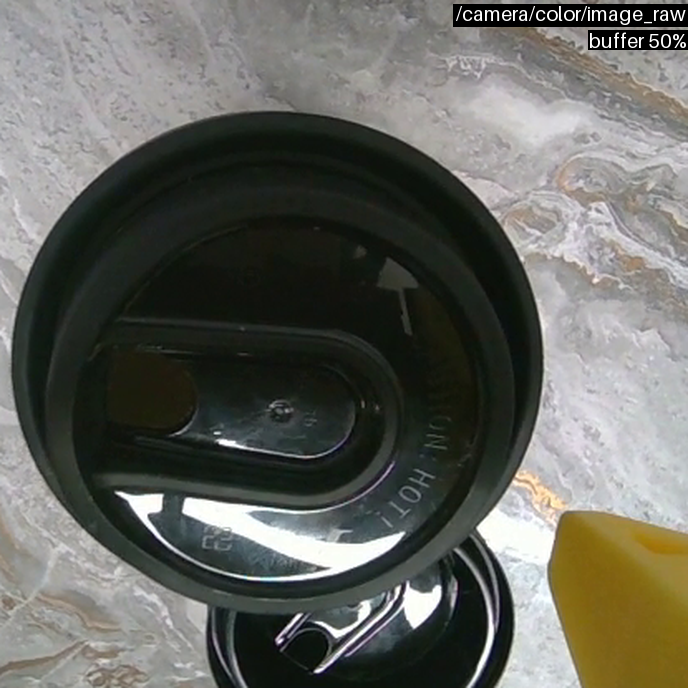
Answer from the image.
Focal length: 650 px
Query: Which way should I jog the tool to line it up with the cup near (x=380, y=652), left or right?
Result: Right
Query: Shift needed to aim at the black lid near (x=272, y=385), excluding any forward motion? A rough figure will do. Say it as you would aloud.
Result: Right: zero centimetres, up: two centimetres
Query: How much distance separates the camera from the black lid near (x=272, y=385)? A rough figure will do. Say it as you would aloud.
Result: Ten centimetres
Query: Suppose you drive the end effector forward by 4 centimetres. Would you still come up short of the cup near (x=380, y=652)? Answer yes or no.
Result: Yes
